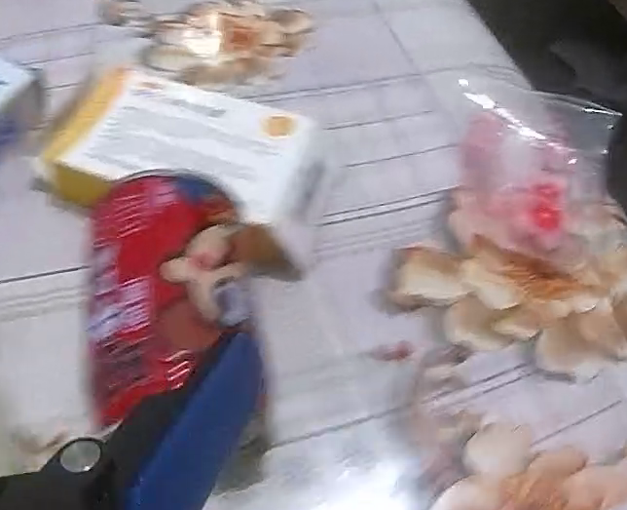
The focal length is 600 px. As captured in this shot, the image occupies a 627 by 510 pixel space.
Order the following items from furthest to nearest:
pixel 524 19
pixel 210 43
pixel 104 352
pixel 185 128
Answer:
pixel 524 19
pixel 210 43
pixel 185 128
pixel 104 352

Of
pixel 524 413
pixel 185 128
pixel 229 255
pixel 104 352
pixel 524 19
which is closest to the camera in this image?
pixel 104 352

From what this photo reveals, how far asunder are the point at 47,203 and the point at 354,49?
213mm

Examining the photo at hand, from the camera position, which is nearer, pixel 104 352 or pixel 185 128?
pixel 104 352

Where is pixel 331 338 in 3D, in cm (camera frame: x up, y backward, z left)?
(-3.5, -25.0, -0.7)

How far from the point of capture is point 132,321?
18.0 centimetres

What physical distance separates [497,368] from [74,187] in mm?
207

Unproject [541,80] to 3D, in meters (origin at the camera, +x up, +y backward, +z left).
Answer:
(0.359, -1.127, -0.463)

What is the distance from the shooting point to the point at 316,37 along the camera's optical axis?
0.375 metres

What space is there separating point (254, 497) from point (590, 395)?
14.6 centimetres

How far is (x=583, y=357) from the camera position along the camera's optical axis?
0.244m

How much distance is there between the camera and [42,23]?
14.52 inches

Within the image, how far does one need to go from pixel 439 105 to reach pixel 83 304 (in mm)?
228

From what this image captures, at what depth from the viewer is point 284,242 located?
9.92 inches

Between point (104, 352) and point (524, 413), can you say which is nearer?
point (104, 352)

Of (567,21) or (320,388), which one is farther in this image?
(567,21)

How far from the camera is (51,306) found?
0.818ft

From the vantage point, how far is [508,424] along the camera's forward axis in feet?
0.747

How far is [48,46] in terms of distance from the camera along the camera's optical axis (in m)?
0.353

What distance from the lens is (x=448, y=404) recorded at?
234 millimetres

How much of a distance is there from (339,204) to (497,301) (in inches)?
3.54

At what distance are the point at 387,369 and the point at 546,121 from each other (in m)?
0.197

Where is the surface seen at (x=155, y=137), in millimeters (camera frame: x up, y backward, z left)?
(51, -268, 75)
